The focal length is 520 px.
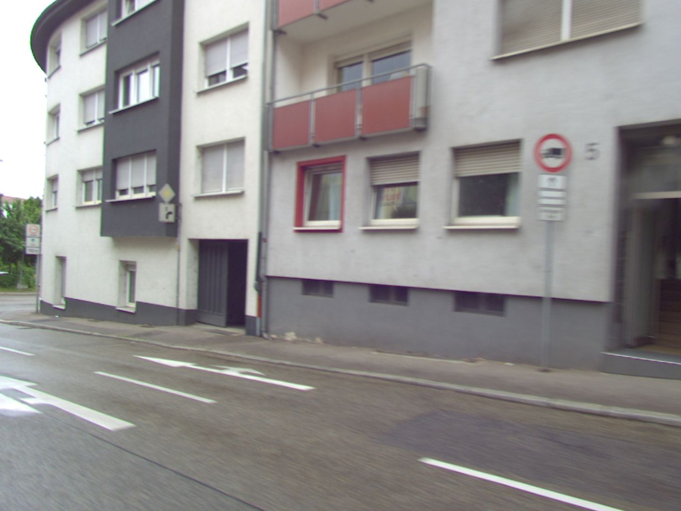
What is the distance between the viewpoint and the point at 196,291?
15077mm

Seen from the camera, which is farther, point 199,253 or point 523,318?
point 199,253

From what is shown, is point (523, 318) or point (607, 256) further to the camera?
point (523, 318)

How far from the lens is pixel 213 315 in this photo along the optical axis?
47.5 ft

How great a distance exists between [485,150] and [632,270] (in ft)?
9.80

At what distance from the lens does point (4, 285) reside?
51.1m

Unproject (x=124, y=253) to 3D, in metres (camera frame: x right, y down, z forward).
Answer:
(-7.09, -0.04, 17.28)

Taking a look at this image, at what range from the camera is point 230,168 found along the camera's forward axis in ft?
45.6

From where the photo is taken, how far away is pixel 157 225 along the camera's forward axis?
15.1 meters

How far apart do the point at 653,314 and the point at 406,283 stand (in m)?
4.21

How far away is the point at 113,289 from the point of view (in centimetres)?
1773

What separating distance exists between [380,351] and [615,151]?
5.30 m

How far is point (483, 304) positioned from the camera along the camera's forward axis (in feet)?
29.4

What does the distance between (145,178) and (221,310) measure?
5.00 metres

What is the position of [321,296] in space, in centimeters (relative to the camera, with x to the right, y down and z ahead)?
(-42, 89, 1157)

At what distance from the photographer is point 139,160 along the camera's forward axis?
16.3 metres

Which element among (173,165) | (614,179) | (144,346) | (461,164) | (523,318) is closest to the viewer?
(614,179)

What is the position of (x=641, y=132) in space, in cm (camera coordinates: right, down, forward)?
(430, -171, 744)

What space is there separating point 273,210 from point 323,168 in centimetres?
178

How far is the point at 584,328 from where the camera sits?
25.3 ft

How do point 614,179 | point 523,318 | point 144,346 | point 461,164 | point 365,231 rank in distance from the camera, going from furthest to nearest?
point 144,346, point 365,231, point 461,164, point 523,318, point 614,179

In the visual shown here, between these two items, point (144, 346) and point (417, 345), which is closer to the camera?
point (417, 345)

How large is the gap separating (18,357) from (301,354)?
583 cm
